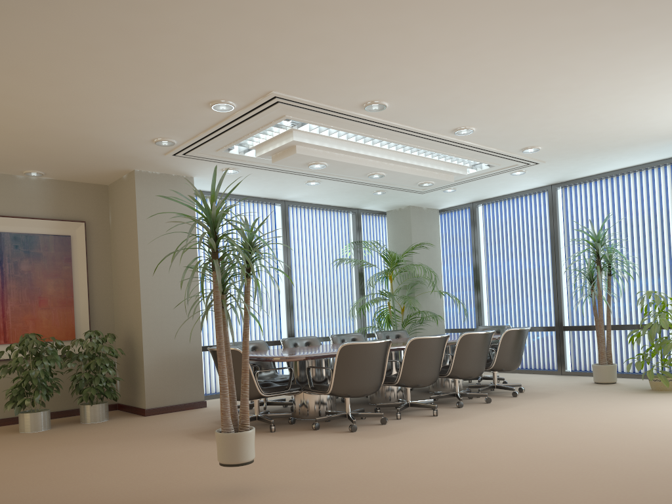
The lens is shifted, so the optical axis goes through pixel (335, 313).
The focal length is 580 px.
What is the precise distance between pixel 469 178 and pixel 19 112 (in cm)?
580

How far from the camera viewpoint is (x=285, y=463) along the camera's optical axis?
4394 millimetres

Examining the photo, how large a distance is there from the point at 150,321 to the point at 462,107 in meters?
4.40

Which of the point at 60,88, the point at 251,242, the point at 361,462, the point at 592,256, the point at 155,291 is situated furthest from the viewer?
the point at 592,256

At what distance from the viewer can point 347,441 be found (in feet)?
16.7

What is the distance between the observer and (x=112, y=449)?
17.2ft

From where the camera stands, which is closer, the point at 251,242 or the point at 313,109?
the point at 251,242

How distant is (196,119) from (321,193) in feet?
12.2

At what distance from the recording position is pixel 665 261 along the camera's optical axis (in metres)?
8.13

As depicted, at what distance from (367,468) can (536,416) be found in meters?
2.44

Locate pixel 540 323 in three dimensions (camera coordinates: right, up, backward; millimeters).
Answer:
(3372, -170, -9546)

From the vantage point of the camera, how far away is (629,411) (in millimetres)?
5800

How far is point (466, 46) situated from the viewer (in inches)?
169

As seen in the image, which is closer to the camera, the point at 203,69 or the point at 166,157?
the point at 203,69

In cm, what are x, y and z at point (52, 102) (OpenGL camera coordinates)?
(-242, 180, -493)

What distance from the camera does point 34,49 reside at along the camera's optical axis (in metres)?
3.99

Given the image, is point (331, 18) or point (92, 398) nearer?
point (331, 18)

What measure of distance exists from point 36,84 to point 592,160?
668cm

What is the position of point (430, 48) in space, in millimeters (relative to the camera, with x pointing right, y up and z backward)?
(698, 1961, -4288)

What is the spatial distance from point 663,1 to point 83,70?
13.4ft

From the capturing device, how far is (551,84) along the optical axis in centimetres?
510

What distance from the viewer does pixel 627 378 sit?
27.6 feet

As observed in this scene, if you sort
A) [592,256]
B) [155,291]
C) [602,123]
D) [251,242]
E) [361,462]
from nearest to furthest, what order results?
[251,242]
[361,462]
[602,123]
[155,291]
[592,256]
